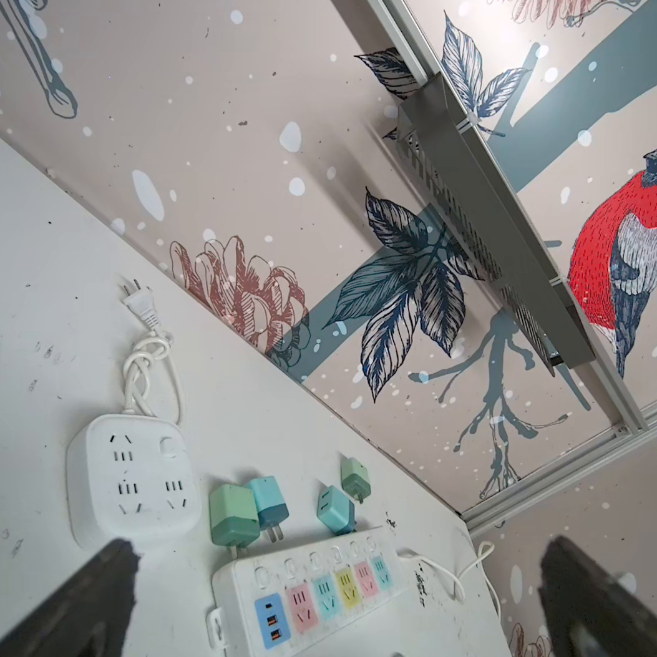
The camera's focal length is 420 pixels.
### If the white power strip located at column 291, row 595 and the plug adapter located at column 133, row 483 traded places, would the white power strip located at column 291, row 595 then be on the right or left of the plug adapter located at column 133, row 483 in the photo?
left

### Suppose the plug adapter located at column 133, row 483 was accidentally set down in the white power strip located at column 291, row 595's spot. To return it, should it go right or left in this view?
left

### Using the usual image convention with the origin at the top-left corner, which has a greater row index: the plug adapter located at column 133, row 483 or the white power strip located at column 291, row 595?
the white power strip

